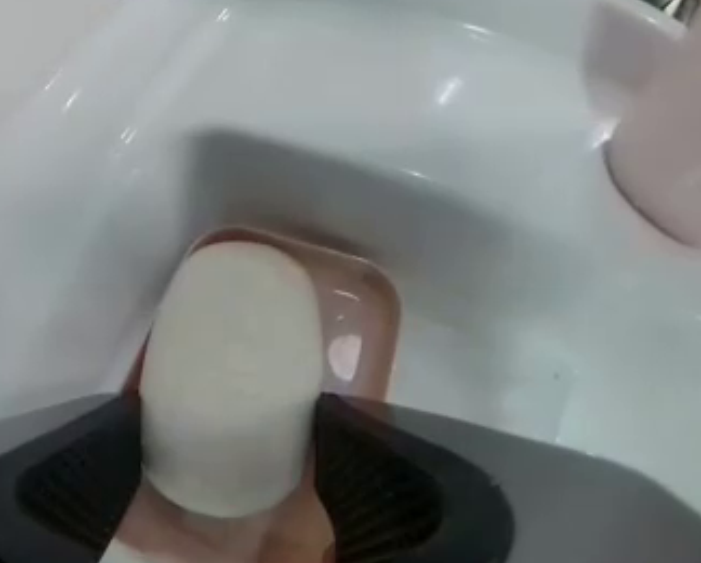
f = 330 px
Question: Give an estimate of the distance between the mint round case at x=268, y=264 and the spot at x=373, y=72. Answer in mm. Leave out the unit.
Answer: mint round case not found

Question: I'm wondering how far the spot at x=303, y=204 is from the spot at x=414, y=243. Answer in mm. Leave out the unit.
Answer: 39

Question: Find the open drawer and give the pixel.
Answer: not in this picture

